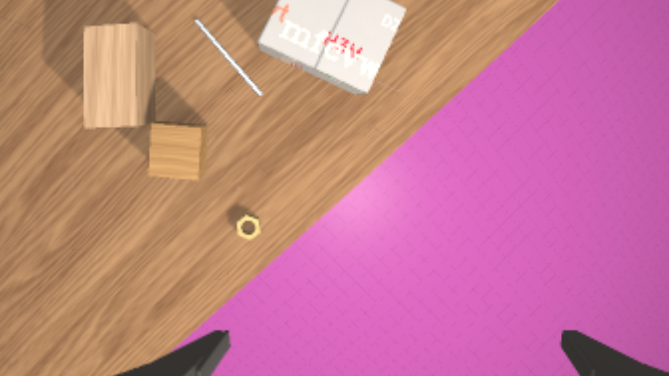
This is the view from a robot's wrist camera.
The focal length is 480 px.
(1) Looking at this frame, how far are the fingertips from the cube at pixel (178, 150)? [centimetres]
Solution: 21.9 centimeters.
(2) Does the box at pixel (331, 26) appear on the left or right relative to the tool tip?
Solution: Left.
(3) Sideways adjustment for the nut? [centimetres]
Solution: Left 10.8 centimeters.
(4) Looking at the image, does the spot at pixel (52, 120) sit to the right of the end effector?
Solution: No.
